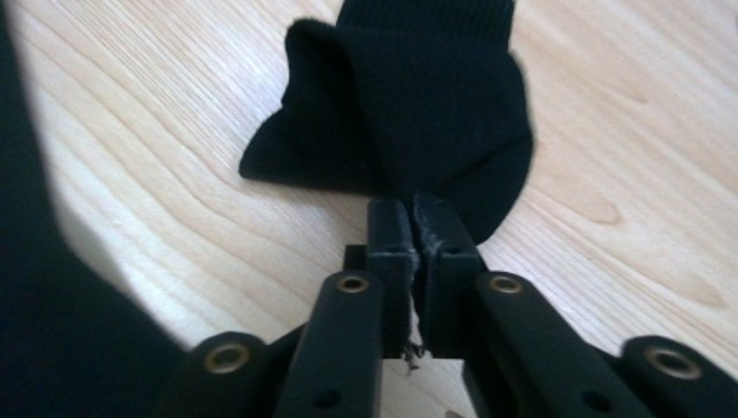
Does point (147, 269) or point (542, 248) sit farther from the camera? Point (542, 248)
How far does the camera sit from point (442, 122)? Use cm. 14.0 centimeters
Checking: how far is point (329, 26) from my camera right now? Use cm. 13.7 centimeters
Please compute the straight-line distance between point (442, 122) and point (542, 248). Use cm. 6.0 centimeters
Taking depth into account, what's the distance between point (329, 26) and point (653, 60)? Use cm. 16.6 centimeters
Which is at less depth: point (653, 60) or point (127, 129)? Point (127, 129)
